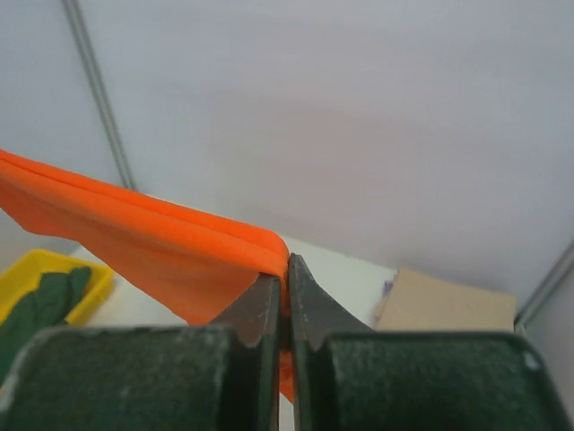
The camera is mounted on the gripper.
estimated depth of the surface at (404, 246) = 86.9 cm
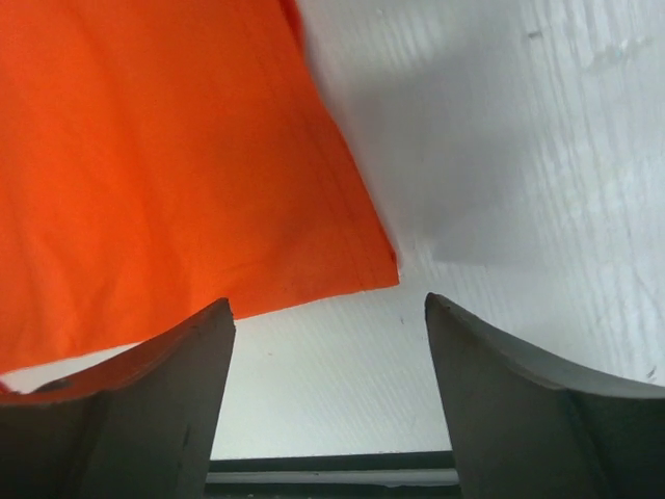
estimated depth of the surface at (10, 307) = 26.5 cm
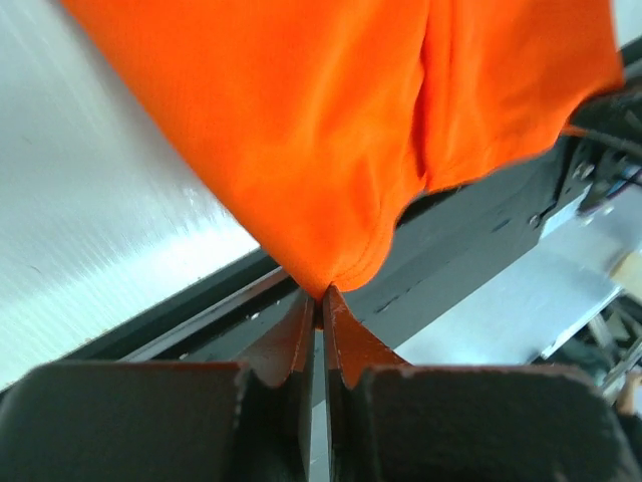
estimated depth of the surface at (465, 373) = 3.3 cm
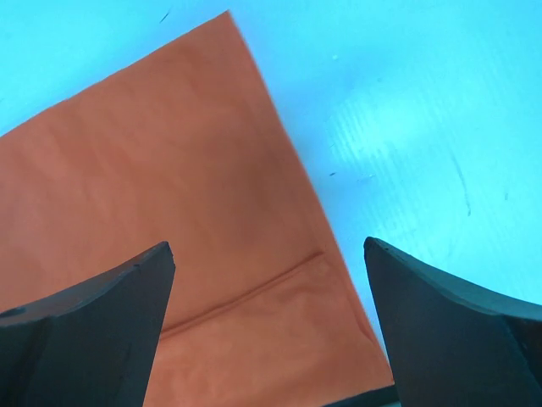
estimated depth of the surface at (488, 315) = 6.5 cm
